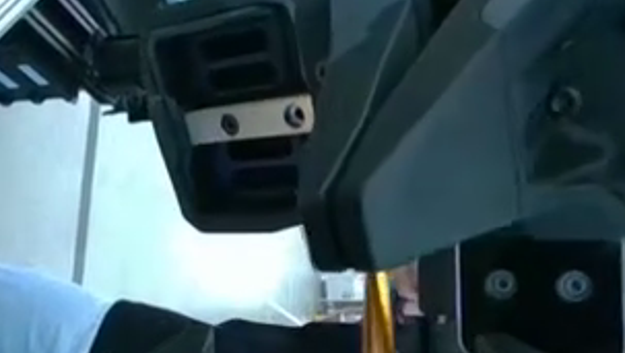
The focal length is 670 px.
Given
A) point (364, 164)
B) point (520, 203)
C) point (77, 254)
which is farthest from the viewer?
point (77, 254)

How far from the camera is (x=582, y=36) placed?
120mm

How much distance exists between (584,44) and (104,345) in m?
0.917

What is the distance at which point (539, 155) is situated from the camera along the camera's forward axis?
0.374 feet

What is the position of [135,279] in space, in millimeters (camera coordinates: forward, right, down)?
(2750, -747, 434)

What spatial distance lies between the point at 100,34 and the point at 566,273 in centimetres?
74.5

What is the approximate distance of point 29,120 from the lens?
211.4 cm

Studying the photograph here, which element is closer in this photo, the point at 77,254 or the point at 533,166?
the point at 533,166

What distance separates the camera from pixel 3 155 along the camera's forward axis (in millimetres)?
1966

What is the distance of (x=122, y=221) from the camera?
269.5 centimetres

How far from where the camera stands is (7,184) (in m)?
1.979

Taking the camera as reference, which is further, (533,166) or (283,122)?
(283,122)

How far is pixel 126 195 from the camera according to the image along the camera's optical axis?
9.038 feet

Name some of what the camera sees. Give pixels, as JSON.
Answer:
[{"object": "gold ferrule", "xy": [378, 349]}]

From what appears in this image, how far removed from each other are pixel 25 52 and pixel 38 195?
5.103 ft

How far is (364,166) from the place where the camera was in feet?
0.280

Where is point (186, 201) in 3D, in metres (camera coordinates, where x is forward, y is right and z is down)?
(0.191, -0.036, 0.007)

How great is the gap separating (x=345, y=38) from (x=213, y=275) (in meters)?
3.536
